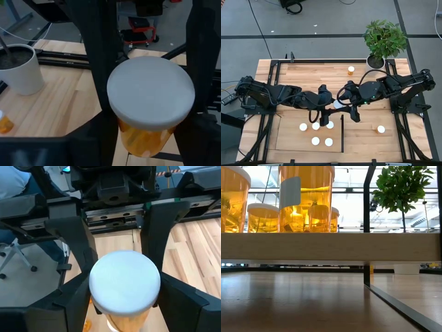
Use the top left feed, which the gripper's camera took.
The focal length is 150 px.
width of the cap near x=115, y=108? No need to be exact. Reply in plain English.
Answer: It measures about 0.04 m.
